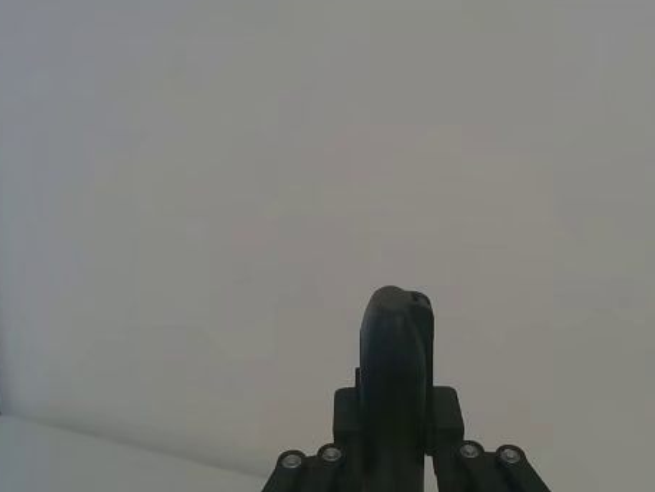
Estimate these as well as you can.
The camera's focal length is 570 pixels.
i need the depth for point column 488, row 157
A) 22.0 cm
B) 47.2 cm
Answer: B
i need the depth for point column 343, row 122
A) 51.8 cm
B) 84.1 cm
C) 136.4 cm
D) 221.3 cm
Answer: A
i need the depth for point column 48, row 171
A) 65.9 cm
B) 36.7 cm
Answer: A
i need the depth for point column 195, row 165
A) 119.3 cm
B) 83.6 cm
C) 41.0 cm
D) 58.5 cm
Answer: D
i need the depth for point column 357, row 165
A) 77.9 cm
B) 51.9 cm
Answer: B
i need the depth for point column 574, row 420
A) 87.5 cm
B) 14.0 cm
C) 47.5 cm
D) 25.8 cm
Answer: C
